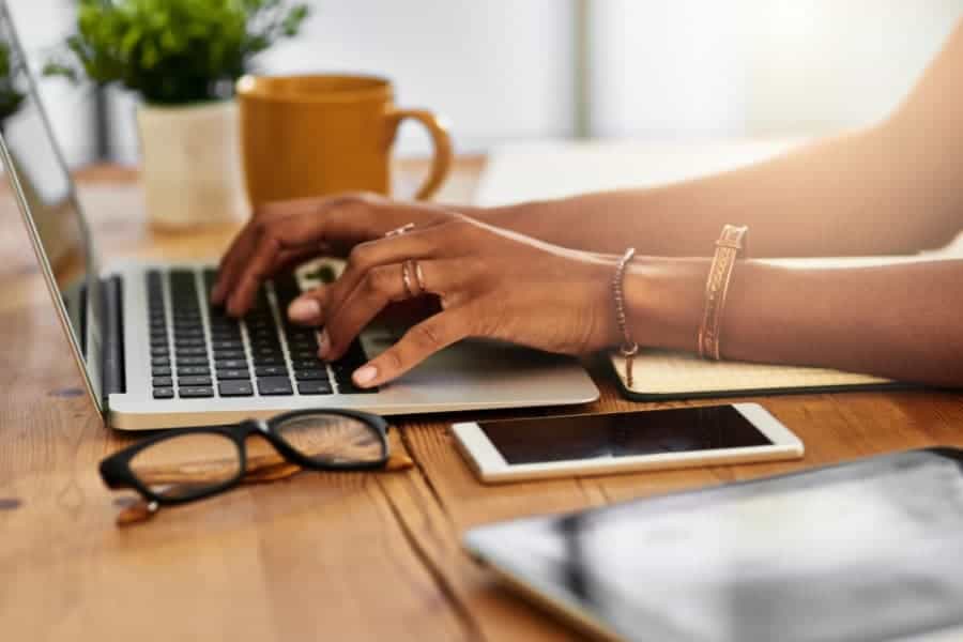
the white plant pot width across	3 inches.
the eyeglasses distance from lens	31 inches.
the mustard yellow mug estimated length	5 inches.
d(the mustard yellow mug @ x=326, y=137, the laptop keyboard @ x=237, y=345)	9 inches.
